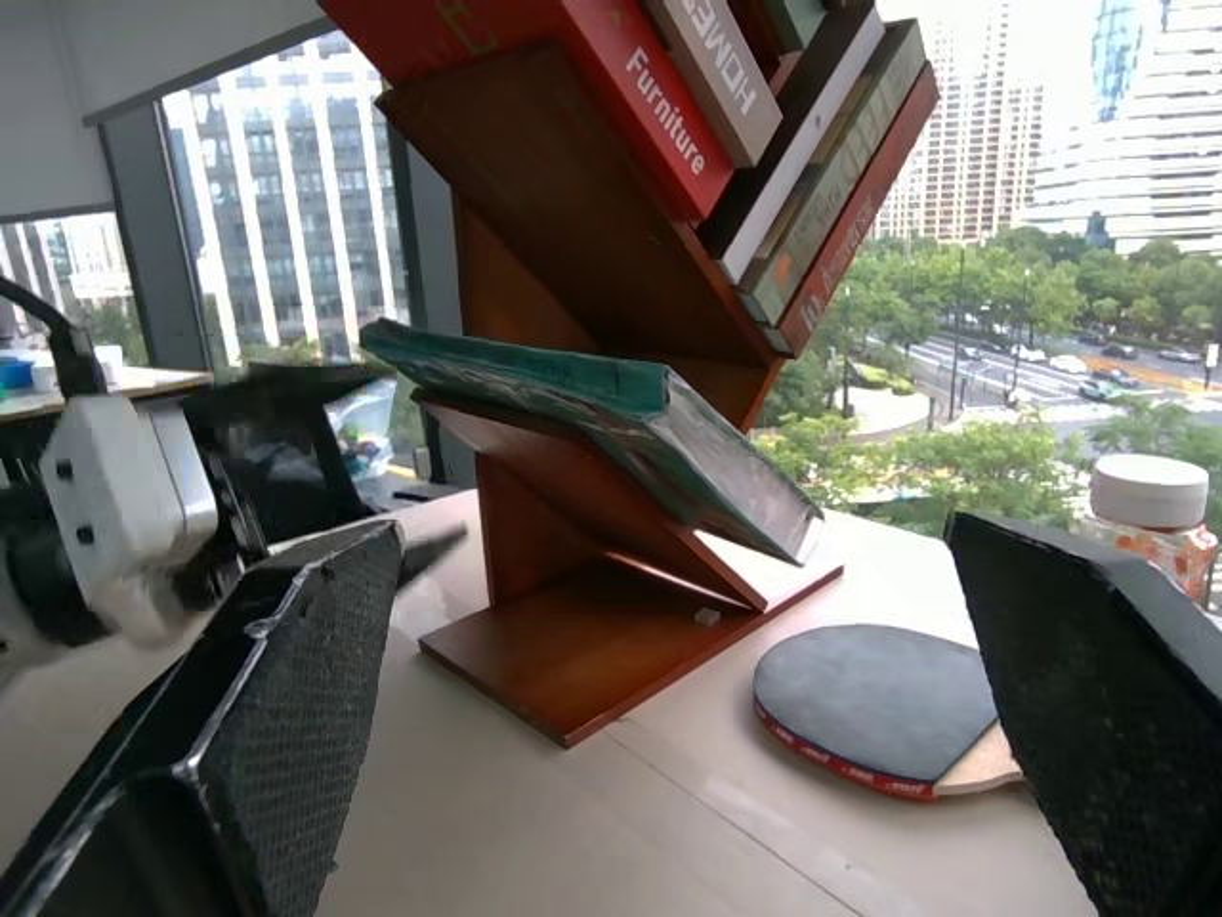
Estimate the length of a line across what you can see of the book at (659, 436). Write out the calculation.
True size ~ 21.2 cm
Opposite edges: (440, 334), (822, 513)
Size in the image = sqrt((822 - 440)**2 + (513 - 334)**2) = 422 px
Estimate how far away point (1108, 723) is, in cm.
6.9
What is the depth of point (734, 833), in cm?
33.3
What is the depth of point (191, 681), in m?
0.062
